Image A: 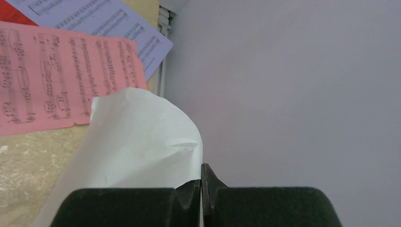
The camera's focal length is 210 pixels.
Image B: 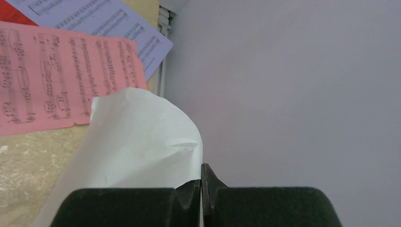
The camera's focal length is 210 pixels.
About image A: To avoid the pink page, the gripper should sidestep right.
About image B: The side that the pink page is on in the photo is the left.
